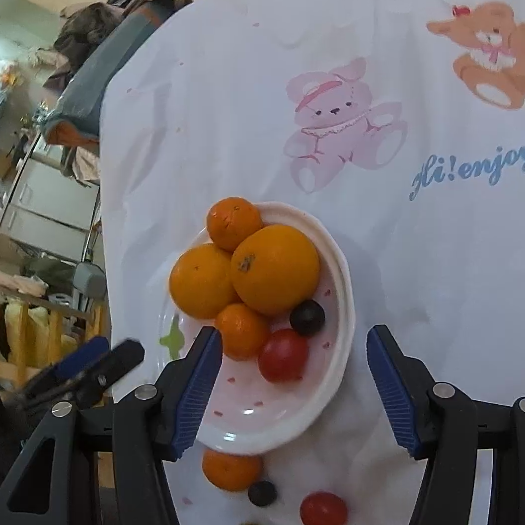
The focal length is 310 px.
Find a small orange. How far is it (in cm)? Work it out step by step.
Position in the image: (233, 218)
Endpoints: (210, 238), (252, 204)
Apparent size = sqrt((252 - 210)^2 + (238 - 204)^2) = 54 px
Actual size ≈ 4.2 cm
Distance = focal length * actual size / apparent size = 310 * 4.2 / 54 = 24.1 cm
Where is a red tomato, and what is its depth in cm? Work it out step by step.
Position in the image: (282, 357)
Endpoints: (259, 355), (308, 355)
Apparent size = 308 - 259 = 49 px
Actual size ≈ 3.3 cm
Distance = focal length * actual size / apparent size = 310 * 3.3 / 49 = 20.9 cm
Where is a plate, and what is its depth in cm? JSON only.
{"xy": [252, 415], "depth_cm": 20.6}
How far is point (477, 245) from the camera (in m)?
0.150
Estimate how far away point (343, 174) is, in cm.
22.6
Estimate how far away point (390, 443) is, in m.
0.145
